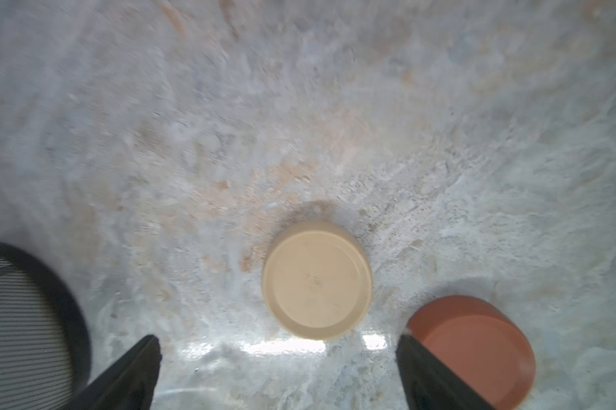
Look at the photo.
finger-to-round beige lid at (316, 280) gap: 0.09 meters
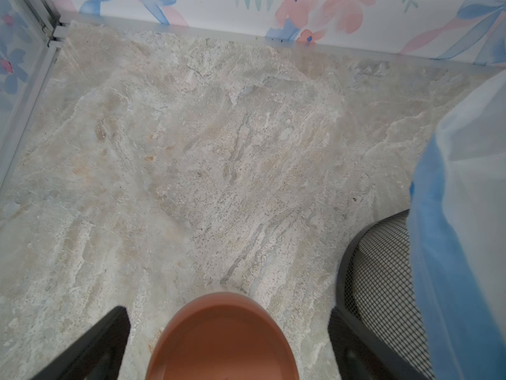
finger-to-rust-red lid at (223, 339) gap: 0.03 meters
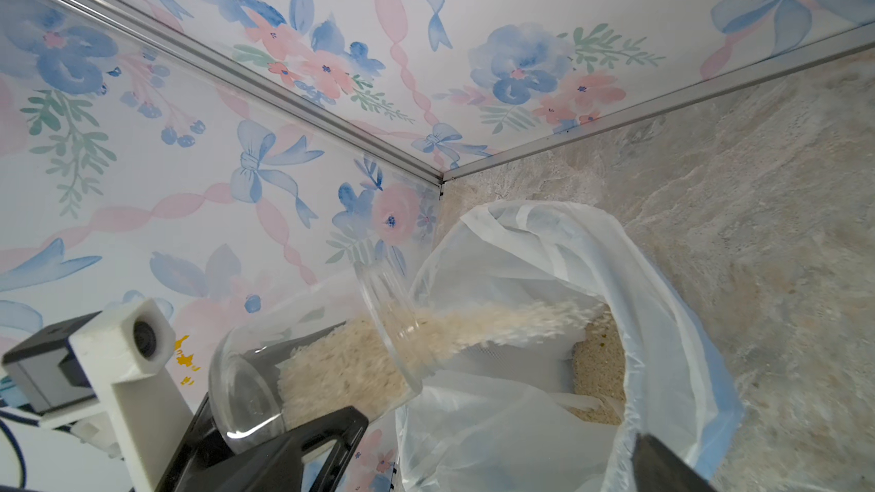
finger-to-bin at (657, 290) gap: 0.18 meters
